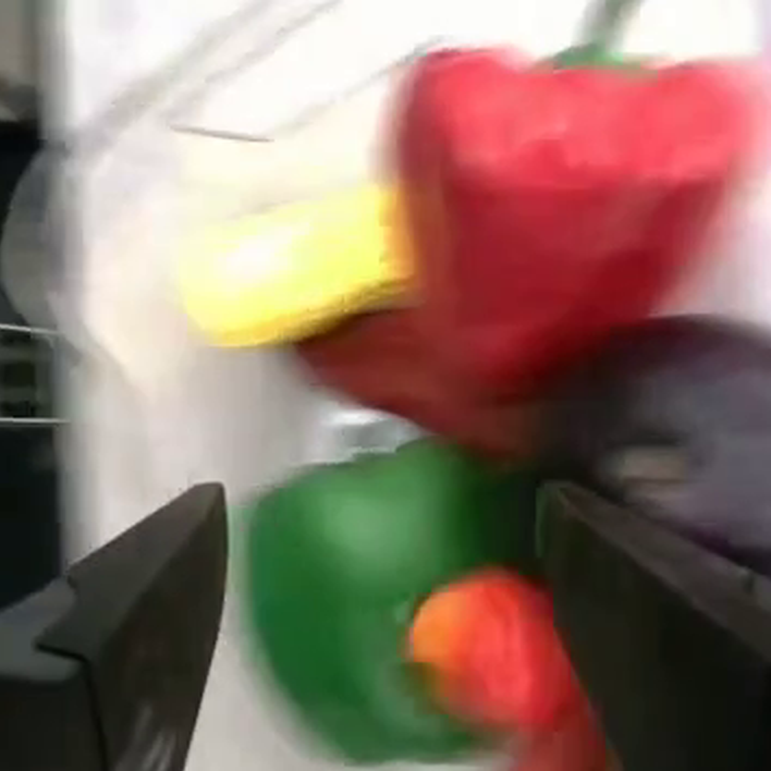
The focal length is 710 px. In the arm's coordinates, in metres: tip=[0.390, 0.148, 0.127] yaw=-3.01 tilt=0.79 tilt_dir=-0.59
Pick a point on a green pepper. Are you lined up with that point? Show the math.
Green pepper: pixel (384, 523)
Where the gripper would land, going straight down: (518, 511)
Error right in the image ≈ -0.026 m
Error up in the image ≈ -0.003 m
Image right, in the arm's axes = (cos(yaw), sin(yaw)) = (cos(-3.01), sin(-3.01)) = (-0.991, -0.131)
Image up, in the arm's axes = (-sin(yaw), cos(yaw)) = (0.131, -0.991)
Move = error right × image right + error up × image up = -0.026 × (-0.991, -0.131) + (-0.003) × (0.131, -0.991) = (0.025, 0.006) m
Goal = tip + move = (0.390, 0.148) + (0.025, 0.006) = (0.415, 0.154) m
Length of the move = √(0.025² + 0.006²) = 0.026 m
Lined up (within 0.02 m)? 0.026 ≥ 0.02, so no
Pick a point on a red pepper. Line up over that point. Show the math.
Red pepper: pixel (573, 166)
Where the gripper would land, going straight down: (518, 511)
Error right in the image ≈ 0.024 m
Error up in the image ≈ 0.059 m
Image right, in the arm's axes = (cos(yaw), sin(yaw)) = (cos(-3.01), sin(-3.01)) = (-0.991, -0.131)
Image up, in the arm's axes = (-sin(yaw), cos(yaw)) = (0.131, -0.991)
Move = error right × image right + error up × image up = 0.024 × (-0.991, -0.131) + 0.059 × (0.131, -0.991) = (-0.016, -0.062) m
Goal = tip + move = (0.390, 0.148) + (-0.016, -0.062) = (0.374, 0.086) m
Length of the move = √((-0.016)² + (-0.062)²) = 0.064 m
Lined up before moving (within 0.02 m)? 0.064 ≥ 0.02, so no
